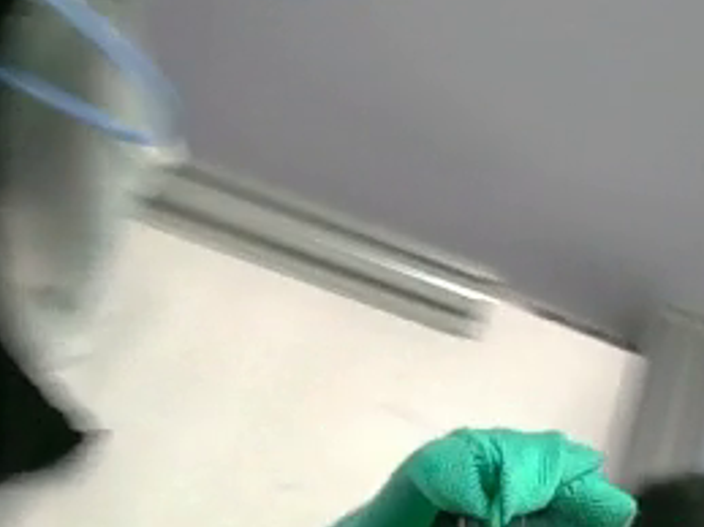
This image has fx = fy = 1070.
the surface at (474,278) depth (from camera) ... 29.9 inches
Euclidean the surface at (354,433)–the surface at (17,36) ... 13.9 inches
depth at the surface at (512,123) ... 29.6 inches
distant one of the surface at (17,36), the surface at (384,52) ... The surface at (384,52)
